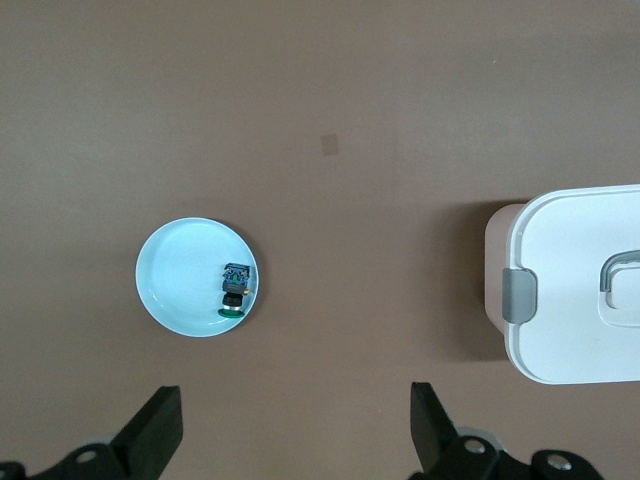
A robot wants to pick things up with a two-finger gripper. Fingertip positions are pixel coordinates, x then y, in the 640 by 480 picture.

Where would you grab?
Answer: [[215, 274], [262, 308]]

